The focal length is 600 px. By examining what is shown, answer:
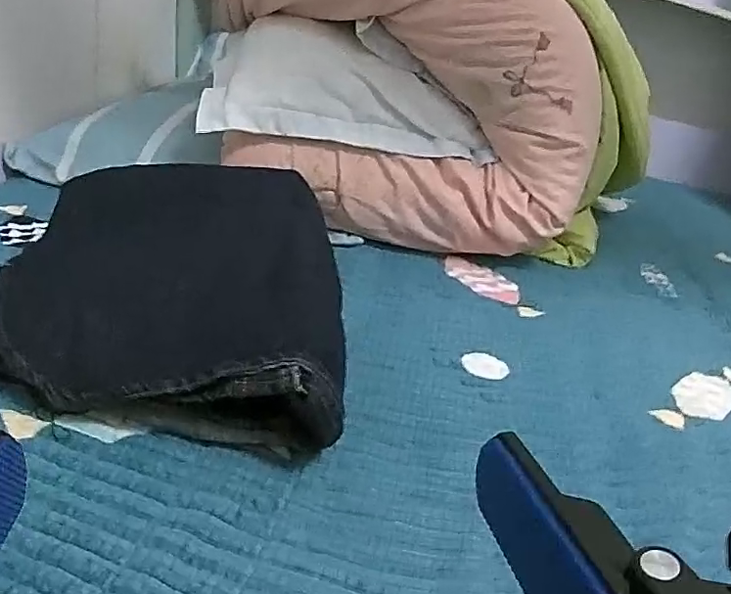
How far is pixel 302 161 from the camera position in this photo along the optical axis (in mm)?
649

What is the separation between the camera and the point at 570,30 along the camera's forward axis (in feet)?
2.067

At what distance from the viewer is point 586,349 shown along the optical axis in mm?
548

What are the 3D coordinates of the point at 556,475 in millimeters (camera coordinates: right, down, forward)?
(134, 120, 387)

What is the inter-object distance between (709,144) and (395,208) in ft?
2.929

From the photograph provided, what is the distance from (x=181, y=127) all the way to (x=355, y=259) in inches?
12.20

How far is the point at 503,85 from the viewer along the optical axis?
620 mm

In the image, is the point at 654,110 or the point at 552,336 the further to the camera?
the point at 654,110

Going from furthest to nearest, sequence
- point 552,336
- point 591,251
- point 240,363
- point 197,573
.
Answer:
point 591,251 > point 552,336 > point 240,363 > point 197,573

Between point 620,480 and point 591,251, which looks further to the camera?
point 591,251

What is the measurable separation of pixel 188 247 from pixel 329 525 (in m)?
0.228

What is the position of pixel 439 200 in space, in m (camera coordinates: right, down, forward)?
(0.082, -0.103, 0.647)

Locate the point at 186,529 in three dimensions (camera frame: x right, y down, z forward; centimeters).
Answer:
(-9.2, 12.7, 29.9)

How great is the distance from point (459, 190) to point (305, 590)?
18.43 inches

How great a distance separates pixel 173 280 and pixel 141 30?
0.791 meters

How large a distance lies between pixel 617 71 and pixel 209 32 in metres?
0.898

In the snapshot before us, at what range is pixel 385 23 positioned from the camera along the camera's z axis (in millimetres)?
653

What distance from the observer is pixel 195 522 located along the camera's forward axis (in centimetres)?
30.4

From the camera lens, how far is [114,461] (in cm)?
33.2

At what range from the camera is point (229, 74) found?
0.659 meters

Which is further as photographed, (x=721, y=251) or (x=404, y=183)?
(x=721, y=251)

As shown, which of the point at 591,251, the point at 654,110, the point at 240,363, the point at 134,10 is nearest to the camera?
the point at 240,363

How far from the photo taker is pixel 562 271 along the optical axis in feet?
2.289
